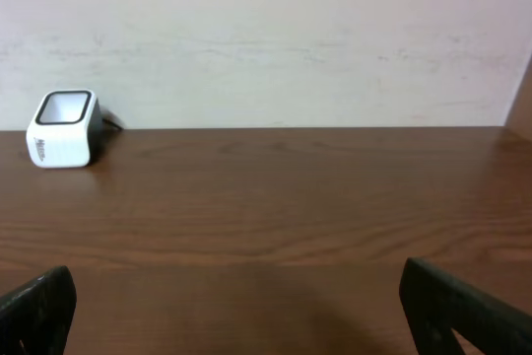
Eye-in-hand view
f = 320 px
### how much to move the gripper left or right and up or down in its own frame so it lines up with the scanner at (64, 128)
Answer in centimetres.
Move 24.3 cm to the left and 5.7 cm down.

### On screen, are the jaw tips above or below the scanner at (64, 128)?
In the image, the jaw tips are below the scanner at (64, 128).

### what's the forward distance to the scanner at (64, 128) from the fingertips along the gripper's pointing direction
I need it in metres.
About 0.371 m along the axis.

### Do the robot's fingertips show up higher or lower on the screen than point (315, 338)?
In the shot, the robot's fingertips appear higher than point (315, 338).

